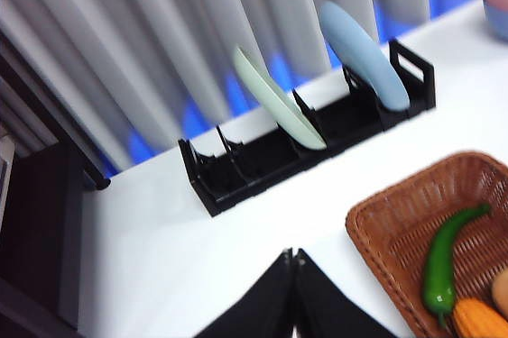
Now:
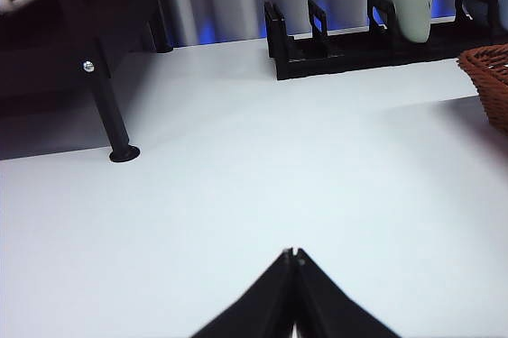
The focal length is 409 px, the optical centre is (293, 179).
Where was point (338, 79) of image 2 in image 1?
[261, 201]
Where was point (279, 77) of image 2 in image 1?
[211, 214]
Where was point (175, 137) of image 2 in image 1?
[143, 326]
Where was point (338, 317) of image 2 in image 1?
on the gripper
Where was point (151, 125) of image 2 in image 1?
[119, 314]
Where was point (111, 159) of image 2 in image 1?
out of view
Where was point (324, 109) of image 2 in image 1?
[255, 254]
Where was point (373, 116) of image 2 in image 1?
hidden
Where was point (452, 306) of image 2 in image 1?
out of view
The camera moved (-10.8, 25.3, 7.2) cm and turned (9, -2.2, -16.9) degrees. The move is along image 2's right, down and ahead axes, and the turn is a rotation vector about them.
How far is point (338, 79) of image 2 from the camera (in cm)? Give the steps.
Match in image 1: (261, 201)
Lens distortion: small
Corrected for the turn = (261, 201) rotated by (-9, 2.2, 16.9) degrees = (261, 257)
Disparity in y = 257 − 79 = 178 px
Pixels from centre = 257 − 179 = 78 px
Depth = (focal length × move down − pixels from centre × move ahead) / disparity = (409 × 25.3 − 78 × 7.2) / 178 = (10347.7 − 561.6) / 178 = 9786.1 / 178 = 55.0 cm
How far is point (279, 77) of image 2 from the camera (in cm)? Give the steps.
Match in image 1: (211, 214)
Lens distortion: small
Corrected for the turn = (211, 214) rotated by (-9, 2.2, 16.9) degrees = (209, 255)
Disparity in y = 255 − 77 = 178 px
Pixels from centre = 255 − 179 = 76 px
Depth = (focal length × move down − pixels from centre × move ahead) / disparity = (409 × 25.3 − 76 × 7.2) / 178 = (10347.7 − 547.2) / 178 = 9800.5 / 178 = 55.1 cm
